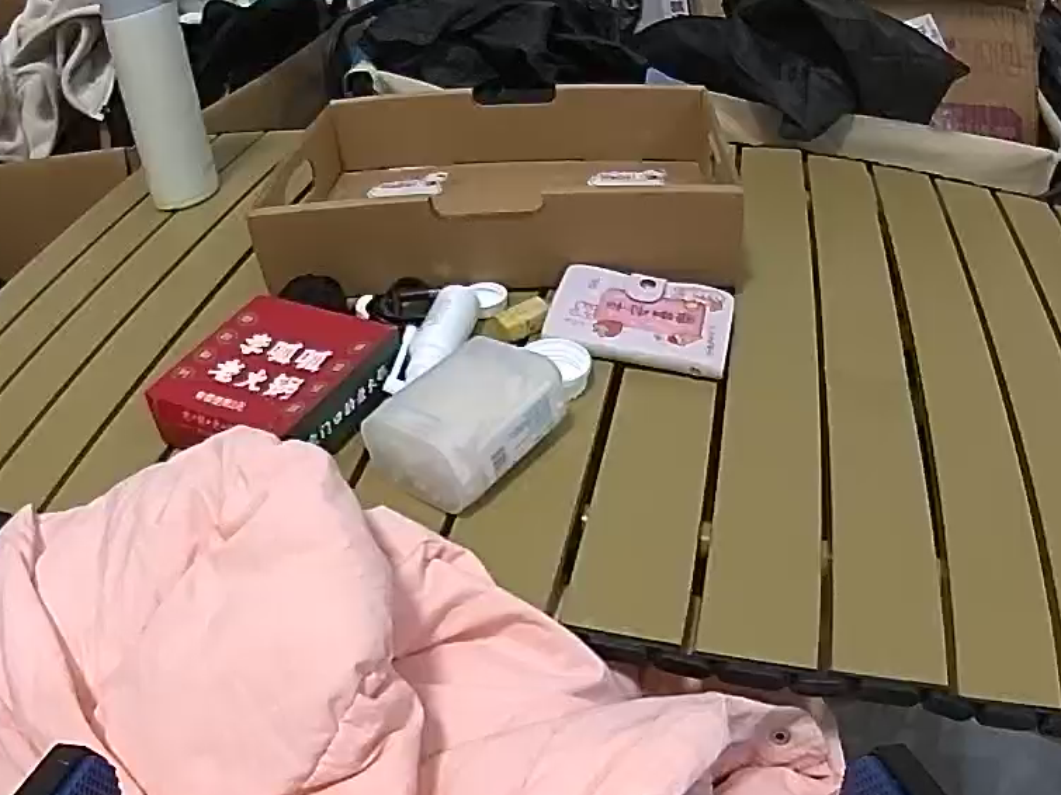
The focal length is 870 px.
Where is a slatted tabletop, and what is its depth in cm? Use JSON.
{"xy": [987, 445], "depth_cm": 41.5}
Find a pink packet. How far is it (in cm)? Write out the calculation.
Location: (644, 320)
Endpoints: (550, 305), (730, 336)
Apparent size = √((730 − 550)² + (336 − 305)²) = 183 px
True size ≈ 10.6 cm
Depth = focal length × true size / apparent size = 870 × 10.6 / 183 = 50.4 cm
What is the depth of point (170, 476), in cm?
34.0
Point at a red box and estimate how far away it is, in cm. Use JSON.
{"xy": [271, 377], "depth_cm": 45.8}
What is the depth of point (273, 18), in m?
0.91
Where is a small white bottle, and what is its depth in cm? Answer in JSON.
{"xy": [446, 320], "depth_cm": 49.1}
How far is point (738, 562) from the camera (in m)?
0.38
